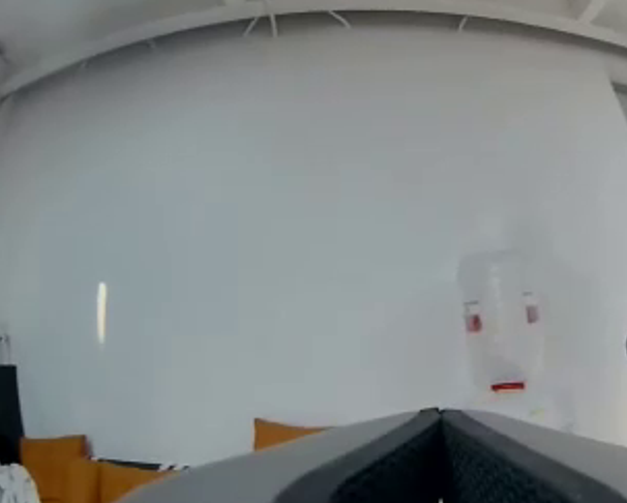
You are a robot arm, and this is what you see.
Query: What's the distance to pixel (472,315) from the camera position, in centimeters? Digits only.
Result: 95.7
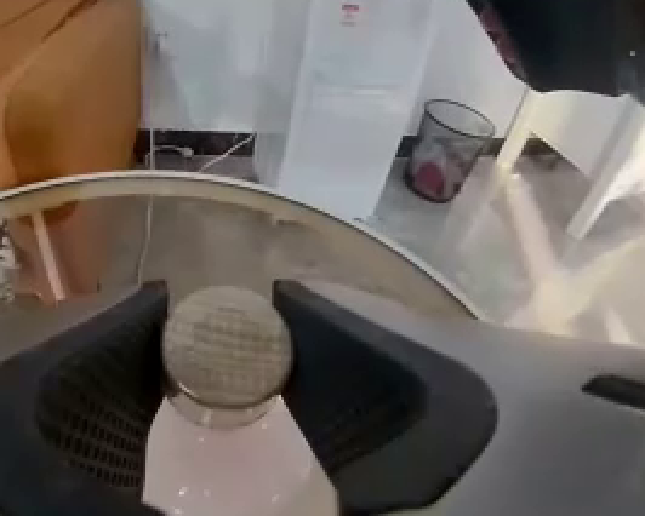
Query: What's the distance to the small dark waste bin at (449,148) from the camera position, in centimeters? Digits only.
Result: 122.2
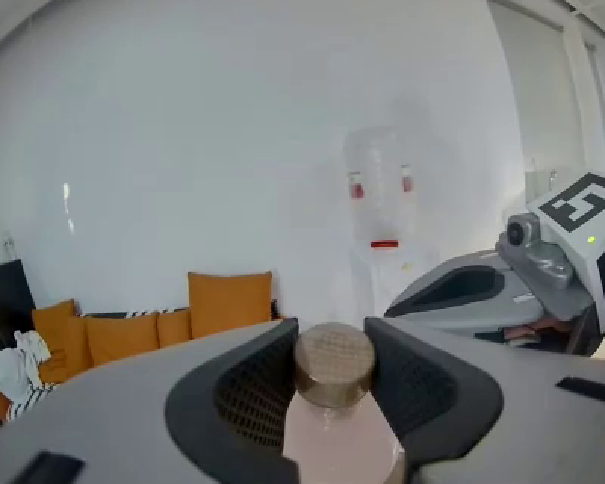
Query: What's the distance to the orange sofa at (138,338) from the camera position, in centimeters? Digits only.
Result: 106.6
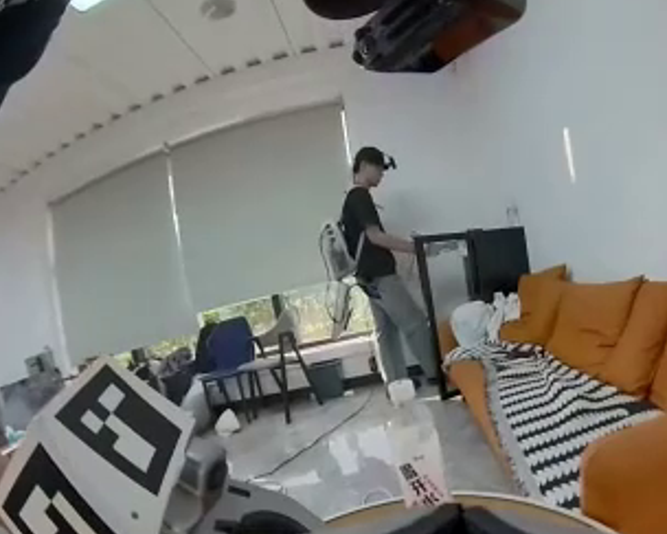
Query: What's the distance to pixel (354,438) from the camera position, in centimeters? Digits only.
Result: 195.9
